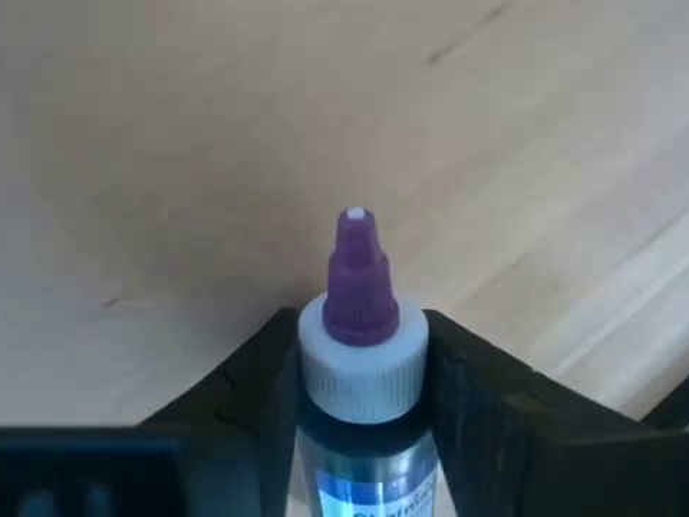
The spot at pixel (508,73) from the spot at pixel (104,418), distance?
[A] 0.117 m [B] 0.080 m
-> A
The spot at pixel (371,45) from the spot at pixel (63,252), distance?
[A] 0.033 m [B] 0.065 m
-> B
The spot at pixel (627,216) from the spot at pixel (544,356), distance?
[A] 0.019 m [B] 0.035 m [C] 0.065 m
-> C
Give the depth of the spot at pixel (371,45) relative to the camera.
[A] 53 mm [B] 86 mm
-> B
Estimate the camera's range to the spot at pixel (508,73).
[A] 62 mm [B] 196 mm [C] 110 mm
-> C
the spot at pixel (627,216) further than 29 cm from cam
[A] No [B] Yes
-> A
